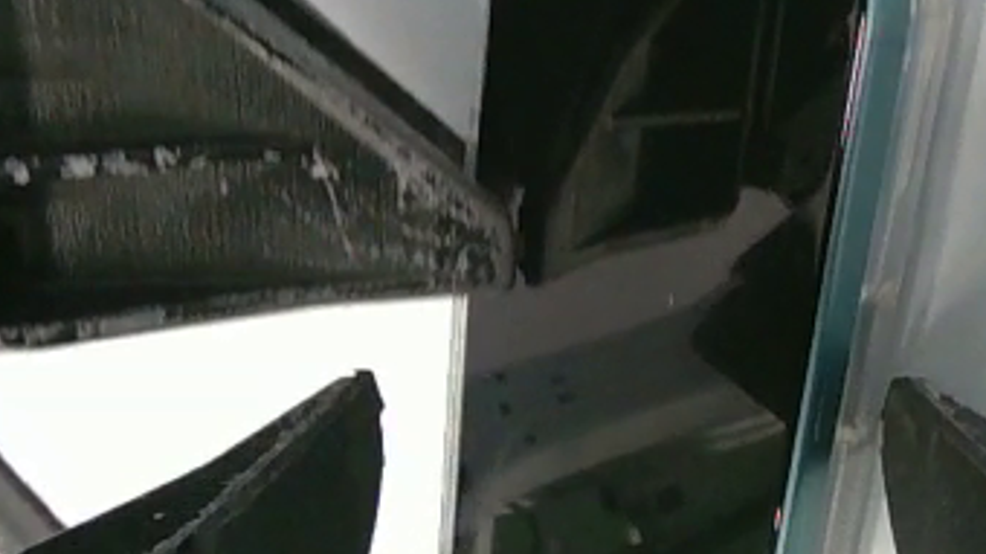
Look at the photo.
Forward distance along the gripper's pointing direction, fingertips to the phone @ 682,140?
2.7 cm
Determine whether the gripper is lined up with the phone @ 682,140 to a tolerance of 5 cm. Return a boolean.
True
